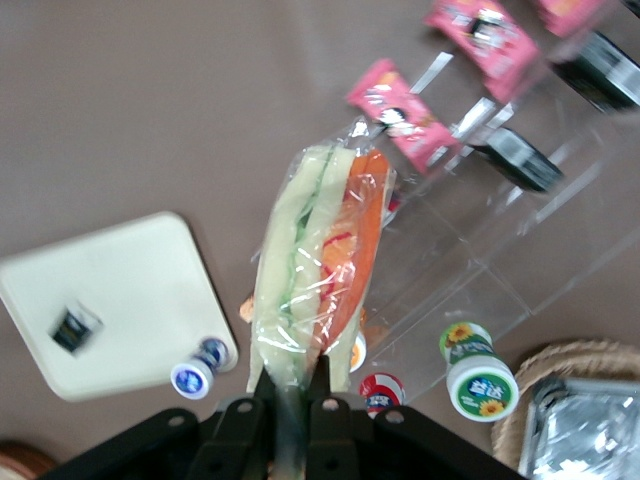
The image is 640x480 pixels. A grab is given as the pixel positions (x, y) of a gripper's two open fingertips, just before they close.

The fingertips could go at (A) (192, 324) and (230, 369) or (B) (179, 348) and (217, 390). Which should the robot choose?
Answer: B

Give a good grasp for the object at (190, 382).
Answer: [[178, 354], [220, 385]]

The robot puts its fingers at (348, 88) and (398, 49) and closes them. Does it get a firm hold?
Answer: No

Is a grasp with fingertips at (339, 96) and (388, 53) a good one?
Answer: No

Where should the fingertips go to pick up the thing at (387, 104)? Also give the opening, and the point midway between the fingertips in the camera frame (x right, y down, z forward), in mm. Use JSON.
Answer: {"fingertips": [[378, 139], [426, 95]], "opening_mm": 72, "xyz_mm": [91, -144, 451]}

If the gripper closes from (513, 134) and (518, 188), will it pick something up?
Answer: No

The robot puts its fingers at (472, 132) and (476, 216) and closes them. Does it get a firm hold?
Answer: No

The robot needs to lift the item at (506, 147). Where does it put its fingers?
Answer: [[491, 180], [533, 136]]

